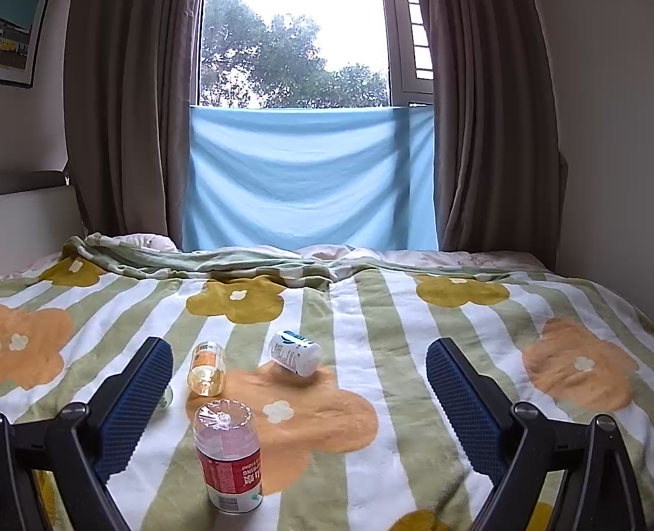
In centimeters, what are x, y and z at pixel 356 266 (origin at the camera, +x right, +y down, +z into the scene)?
(8.1, 0.3, 90.9)

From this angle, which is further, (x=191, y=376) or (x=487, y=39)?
(x=487, y=39)

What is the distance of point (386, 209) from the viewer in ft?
4.43

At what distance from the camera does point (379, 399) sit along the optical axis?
0.46 m

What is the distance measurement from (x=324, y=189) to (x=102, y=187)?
36.90 inches

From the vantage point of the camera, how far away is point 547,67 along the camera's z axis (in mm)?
940

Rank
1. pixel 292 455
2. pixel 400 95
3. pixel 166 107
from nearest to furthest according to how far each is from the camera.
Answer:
pixel 292 455 < pixel 166 107 < pixel 400 95

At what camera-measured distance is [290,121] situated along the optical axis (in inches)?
49.04

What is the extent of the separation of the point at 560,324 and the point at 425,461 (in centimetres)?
46.2

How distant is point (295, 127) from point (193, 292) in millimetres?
817

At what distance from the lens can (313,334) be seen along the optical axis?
25.71 inches

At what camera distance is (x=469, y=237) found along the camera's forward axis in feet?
3.94

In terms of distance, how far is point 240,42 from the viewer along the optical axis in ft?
3.76

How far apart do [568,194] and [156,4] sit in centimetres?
179.6

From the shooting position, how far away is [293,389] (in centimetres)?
48.8

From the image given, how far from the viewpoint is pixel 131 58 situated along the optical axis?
901mm

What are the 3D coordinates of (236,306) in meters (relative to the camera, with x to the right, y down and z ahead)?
(-0.211, 0.097, 0.744)

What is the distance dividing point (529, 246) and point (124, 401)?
1445mm

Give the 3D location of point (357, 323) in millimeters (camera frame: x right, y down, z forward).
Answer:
(65, 121, 673)

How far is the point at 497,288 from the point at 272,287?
56.8 centimetres

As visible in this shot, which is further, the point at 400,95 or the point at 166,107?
the point at 400,95

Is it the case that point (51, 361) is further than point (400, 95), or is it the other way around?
point (400, 95)

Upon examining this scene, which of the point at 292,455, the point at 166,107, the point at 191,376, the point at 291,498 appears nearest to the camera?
the point at 291,498
